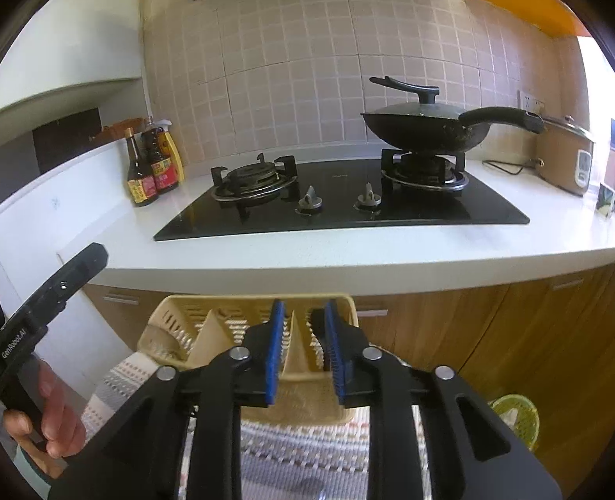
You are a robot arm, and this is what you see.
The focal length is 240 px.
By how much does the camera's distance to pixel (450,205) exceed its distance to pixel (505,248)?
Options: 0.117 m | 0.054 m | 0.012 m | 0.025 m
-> 0.117 m
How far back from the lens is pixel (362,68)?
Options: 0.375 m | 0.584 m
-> 0.584 m
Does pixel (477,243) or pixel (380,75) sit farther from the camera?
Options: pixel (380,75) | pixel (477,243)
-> pixel (380,75)
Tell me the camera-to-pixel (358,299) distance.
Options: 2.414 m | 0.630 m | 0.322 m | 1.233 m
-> 0.322 m
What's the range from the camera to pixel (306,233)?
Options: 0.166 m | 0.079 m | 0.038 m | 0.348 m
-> 0.348 m
